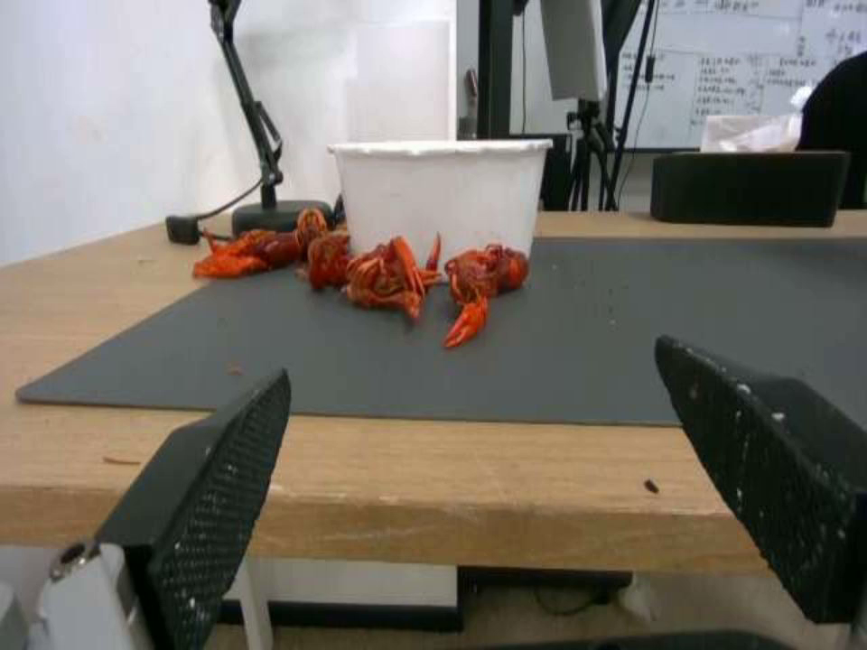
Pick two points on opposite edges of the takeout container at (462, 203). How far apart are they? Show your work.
Actual size ≈ 17.8 cm
Edge pixels: (345, 205), (537, 202)
Size in pixels = sqrt((537 - 345)^2 + (205 - 202)^2) = 192 px
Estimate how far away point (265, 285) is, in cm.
40.1
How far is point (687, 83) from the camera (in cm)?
236.0
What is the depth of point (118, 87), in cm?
77.4
